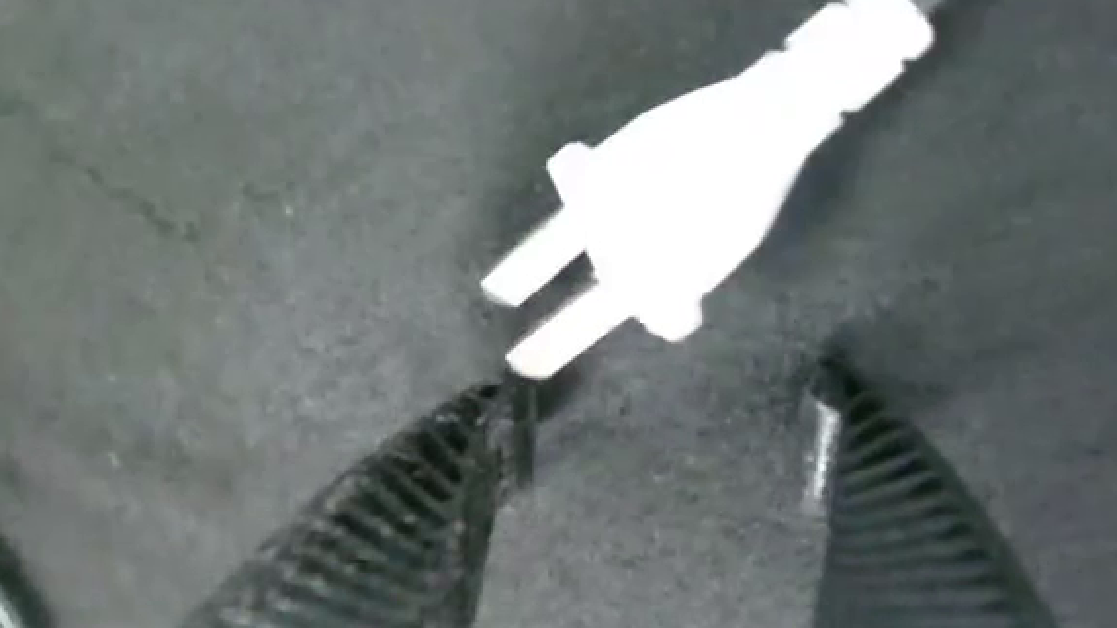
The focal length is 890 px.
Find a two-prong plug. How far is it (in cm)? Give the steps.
Location: (697, 196)
Edge pixels: (518, 371), (811, 16)
Size in the image = sqrt((811 - 518)**2 + (371 - 16)**2) = 460 px
True size ~ 5.2 cm
Distance = focal length * true size / size in the image = 890 * 5.2 / 460 = 10.1 cm
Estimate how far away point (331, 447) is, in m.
0.130
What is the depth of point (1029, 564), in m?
0.133
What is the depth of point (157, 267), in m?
0.116
